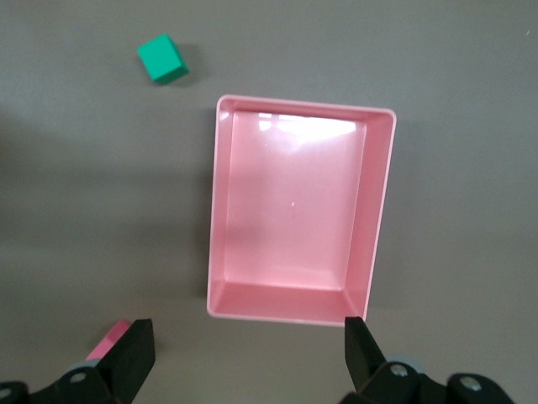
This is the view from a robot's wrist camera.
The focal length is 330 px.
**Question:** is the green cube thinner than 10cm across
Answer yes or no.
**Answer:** yes

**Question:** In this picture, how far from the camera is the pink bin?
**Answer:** Close to 54.4cm.

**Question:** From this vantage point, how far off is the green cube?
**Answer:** The camera is 46.6cm from the green cube.

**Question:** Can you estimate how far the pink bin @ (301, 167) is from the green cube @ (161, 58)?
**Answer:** I get 26.8cm.

